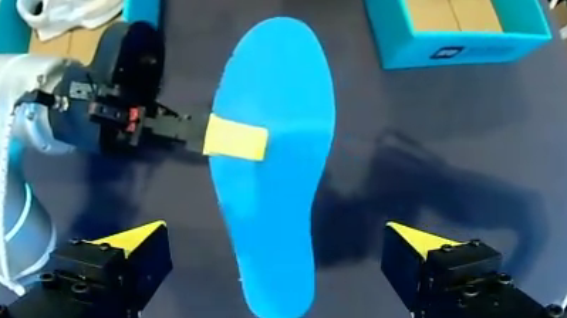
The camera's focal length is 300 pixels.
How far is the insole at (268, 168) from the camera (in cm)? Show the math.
Physical size ≈ 7.7 cm
Endpoints: (210, 164), (321, 173)
Apparent size = √((321 - 210)² + (173 - 164)²) = 111 px
Distance = focal length × physical size / apparent size = 300 × 7.7 / 111 = 20.8 cm
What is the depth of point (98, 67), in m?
0.196
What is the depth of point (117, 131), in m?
0.196
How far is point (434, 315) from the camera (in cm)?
6.5
